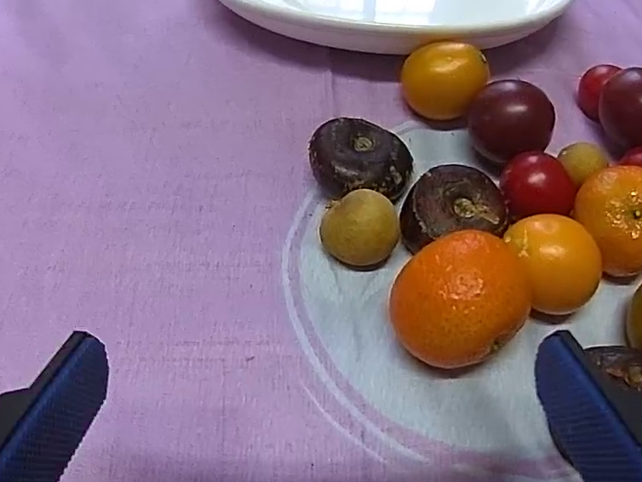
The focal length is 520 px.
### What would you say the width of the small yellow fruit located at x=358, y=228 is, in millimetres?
roughly 27 mm

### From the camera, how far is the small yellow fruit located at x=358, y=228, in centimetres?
About 18.2 cm.

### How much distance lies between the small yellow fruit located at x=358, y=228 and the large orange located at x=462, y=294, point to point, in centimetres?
Around 4.9 cm, point to point.

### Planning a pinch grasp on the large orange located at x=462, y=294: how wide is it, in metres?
roughly 0.044 m

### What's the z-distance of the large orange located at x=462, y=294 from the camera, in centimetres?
14.4 cm from the camera.

